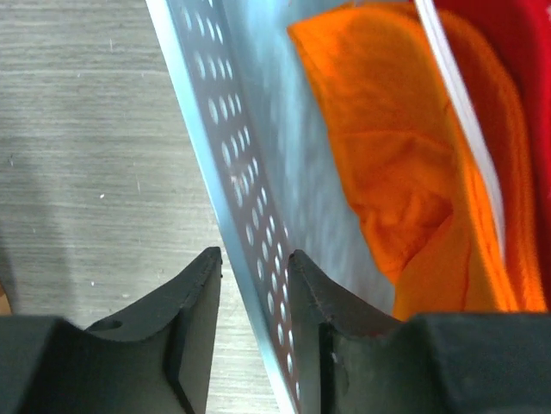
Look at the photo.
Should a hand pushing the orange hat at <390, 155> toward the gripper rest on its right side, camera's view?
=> yes
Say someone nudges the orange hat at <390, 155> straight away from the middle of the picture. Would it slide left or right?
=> right
